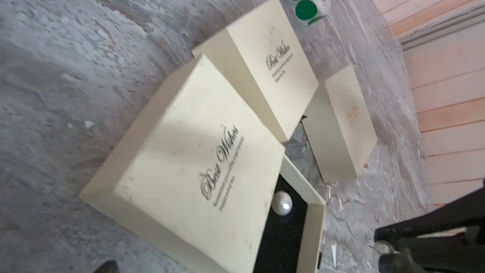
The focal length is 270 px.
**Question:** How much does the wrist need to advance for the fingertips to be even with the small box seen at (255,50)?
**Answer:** 11.3cm

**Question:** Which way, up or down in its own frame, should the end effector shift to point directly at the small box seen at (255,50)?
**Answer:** up

